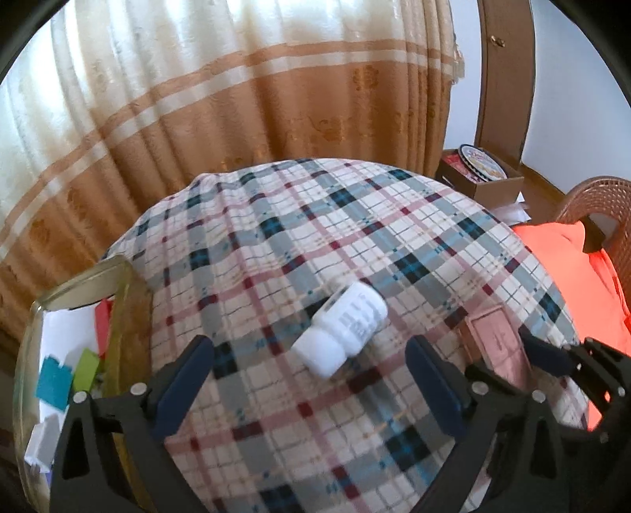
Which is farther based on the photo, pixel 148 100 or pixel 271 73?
pixel 271 73

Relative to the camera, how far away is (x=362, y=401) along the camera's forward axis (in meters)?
0.13

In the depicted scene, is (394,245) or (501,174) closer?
(394,245)

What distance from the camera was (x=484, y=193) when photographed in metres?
0.65

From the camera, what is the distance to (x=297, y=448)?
0.376 feet

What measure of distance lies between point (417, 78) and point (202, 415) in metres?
0.76

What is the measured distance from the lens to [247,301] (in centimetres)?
18.3

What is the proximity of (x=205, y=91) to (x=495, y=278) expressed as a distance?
0.51 metres

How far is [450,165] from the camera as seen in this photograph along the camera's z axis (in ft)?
2.33

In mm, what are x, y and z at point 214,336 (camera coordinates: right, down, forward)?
(-71, 50, 168)

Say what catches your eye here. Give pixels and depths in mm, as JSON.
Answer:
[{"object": "plaid tablecloth", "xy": [284, 252], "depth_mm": 210}, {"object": "tin", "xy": [497, 339], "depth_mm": 115}, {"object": "white pill bottle", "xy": [343, 327], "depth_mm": 131}, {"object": "gold-rimmed tray", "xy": [122, 315], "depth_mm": 141}]

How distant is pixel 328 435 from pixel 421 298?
0.11 m

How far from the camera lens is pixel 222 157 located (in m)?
0.44

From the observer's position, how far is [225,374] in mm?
150

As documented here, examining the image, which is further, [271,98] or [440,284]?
[271,98]

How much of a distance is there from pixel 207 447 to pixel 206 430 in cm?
1.2

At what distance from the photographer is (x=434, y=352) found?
88mm

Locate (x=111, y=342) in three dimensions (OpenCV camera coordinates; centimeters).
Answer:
(-13.5, 4.9, 11.9)
